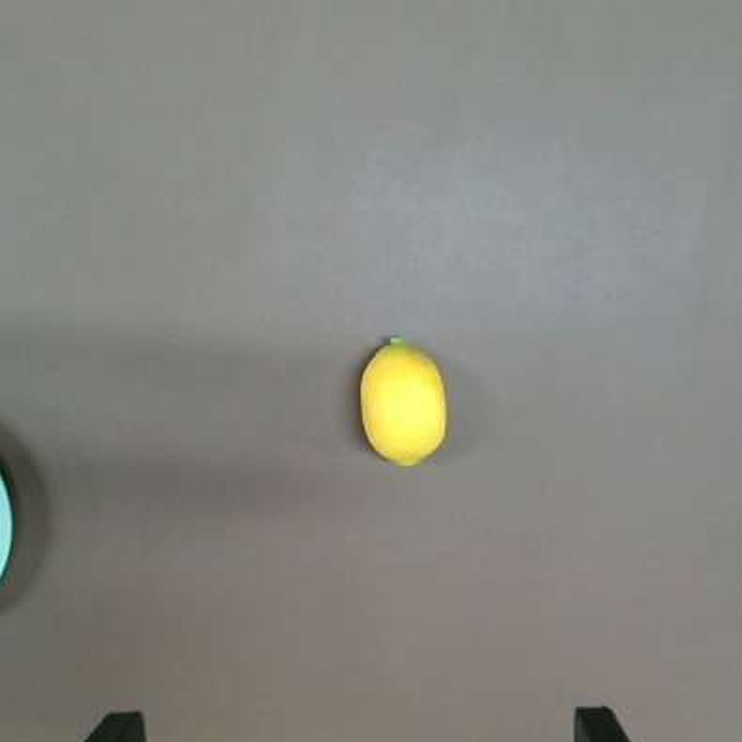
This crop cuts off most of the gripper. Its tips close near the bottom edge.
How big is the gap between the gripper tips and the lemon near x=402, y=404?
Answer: That's about 13.8 in.
